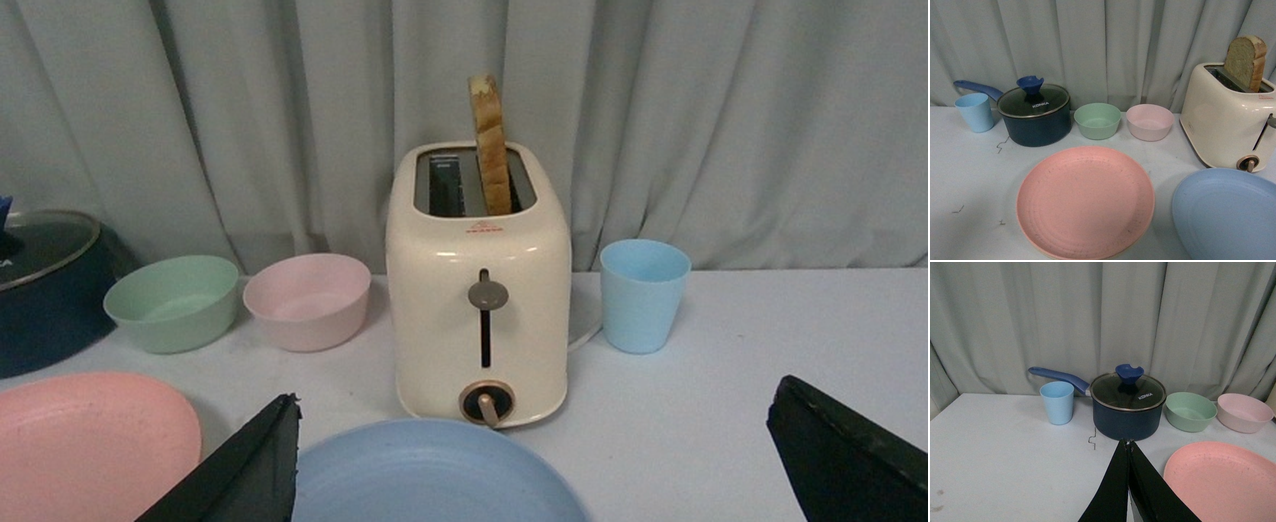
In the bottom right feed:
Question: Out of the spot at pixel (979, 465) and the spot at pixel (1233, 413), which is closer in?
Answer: The spot at pixel (979, 465).

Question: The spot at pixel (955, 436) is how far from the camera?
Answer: Around 481 mm.

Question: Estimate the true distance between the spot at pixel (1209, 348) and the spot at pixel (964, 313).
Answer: Around 581 mm.

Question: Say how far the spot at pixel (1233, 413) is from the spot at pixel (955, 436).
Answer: Around 688 mm.

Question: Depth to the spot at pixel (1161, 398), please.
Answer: Around 464 mm.

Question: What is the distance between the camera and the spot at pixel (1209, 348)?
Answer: Around 528 mm.

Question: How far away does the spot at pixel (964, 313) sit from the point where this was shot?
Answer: Around 483 mm.

